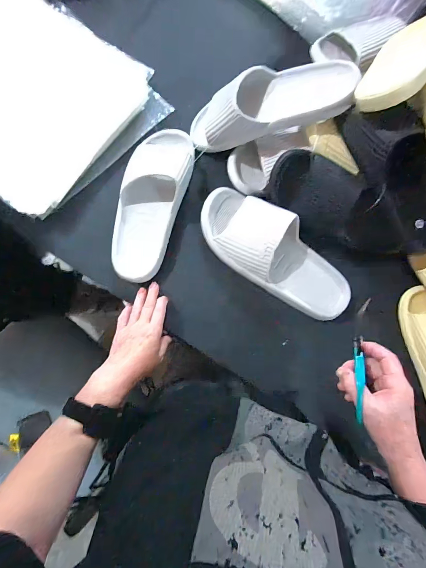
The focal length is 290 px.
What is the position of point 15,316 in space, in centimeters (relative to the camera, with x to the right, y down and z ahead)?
(-53.6, 8.9, 80.0)

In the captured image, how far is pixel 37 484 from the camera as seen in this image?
0.959 feet

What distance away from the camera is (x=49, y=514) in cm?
30.0

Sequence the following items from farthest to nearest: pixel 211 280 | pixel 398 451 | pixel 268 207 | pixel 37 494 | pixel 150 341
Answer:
1. pixel 211 280
2. pixel 268 207
3. pixel 150 341
4. pixel 398 451
5. pixel 37 494

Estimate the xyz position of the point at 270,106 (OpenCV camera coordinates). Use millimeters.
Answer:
(92, -286, 474)

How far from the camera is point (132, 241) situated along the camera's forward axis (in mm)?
497

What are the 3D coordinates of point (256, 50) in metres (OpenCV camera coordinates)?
(0.095, -0.507, 0.642)

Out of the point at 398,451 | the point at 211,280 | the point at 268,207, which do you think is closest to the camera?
the point at 398,451

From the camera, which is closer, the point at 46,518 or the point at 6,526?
the point at 6,526

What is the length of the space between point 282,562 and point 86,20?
85.6 cm

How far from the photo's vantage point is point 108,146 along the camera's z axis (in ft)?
1.762

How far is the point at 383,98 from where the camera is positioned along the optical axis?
365 millimetres

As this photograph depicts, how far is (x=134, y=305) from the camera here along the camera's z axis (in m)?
0.482

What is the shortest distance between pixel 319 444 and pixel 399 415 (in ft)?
0.349

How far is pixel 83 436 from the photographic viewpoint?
13.48 inches

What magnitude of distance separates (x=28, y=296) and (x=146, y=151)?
55.8 cm

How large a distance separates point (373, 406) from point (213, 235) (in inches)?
13.05

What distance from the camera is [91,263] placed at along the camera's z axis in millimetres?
572

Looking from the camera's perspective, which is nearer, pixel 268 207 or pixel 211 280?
pixel 268 207

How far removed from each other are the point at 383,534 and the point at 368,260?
40.3 centimetres

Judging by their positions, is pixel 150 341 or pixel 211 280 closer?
pixel 150 341

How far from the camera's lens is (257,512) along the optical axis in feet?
0.629
